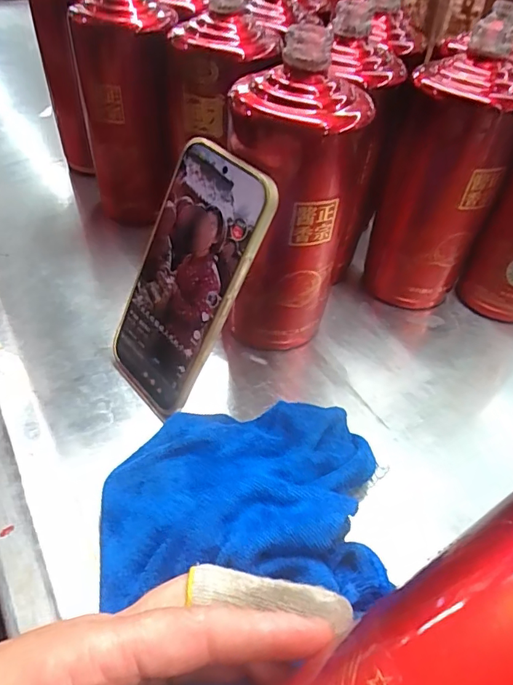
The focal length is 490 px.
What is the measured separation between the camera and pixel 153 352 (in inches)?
12.71

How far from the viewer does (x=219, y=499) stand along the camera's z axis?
23.7 centimetres

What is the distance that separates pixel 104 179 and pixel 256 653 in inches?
16.59

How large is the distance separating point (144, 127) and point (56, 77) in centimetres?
30.3

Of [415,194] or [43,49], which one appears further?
[43,49]

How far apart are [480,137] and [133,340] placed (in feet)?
0.864

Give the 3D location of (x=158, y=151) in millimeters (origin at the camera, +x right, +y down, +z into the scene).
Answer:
(-86, -166, 424)

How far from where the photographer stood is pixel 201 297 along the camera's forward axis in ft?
0.948

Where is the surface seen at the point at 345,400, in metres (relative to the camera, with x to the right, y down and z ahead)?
(0.063, 0.041, 0.341)

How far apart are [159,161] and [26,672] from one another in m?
0.383

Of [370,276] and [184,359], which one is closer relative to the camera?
[184,359]

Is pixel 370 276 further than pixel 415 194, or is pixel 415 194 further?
pixel 370 276

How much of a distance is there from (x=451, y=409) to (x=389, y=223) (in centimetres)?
14.9

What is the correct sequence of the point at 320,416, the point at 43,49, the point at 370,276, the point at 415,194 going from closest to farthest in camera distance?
the point at 320,416 → the point at 415,194 → the point at 370,276 → the point at 43,49

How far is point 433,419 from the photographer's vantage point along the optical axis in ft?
1.089

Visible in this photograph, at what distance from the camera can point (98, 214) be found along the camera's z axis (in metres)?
0.490

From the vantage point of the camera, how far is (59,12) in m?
0.451

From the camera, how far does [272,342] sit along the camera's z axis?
1.180ft

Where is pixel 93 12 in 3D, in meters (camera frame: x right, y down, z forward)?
(-0.125, -0.253, 0.373)

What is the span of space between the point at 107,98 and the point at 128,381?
0.239m

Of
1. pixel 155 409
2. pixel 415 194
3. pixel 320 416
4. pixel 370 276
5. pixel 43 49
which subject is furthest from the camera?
pixel 43 49

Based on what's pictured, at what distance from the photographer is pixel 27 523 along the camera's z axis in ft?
0.855

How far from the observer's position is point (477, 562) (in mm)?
155
